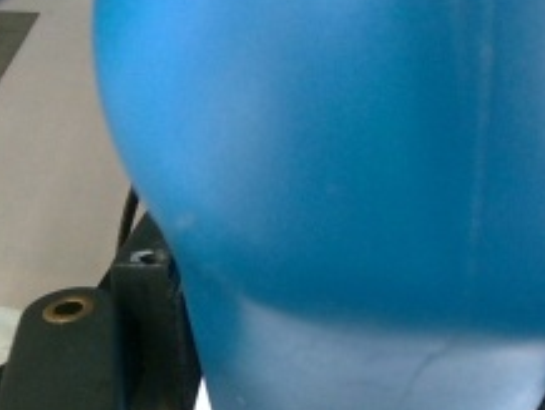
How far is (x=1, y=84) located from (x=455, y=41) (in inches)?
63.79

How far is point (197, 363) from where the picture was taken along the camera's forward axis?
8.5cm

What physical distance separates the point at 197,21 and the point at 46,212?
123.8 centimetres

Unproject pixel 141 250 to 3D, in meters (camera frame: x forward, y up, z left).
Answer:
(0.083, -0.007, 0.020)

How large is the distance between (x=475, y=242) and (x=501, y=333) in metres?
0.012

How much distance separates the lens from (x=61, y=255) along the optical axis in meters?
1.117

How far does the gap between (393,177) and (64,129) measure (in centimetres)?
141.2

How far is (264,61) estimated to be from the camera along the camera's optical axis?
0.148 ft

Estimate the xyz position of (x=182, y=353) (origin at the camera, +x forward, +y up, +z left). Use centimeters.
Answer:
(8.1, -2.2, 1.3)

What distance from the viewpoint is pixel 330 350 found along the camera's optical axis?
5.8 cm

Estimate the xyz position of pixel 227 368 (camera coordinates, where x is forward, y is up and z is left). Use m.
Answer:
(0.075, -0.022, 0.006)

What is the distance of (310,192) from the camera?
0.047 metres

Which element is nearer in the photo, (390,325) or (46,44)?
(390,325)

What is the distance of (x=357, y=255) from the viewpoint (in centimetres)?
4.9

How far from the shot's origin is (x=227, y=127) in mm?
47

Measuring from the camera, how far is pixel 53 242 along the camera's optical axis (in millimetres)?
1138

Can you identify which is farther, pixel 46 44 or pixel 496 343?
pixel 46 44

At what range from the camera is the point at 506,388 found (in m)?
0.066

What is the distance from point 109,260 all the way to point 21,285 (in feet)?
0.546

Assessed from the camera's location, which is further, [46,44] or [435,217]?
[46,44]
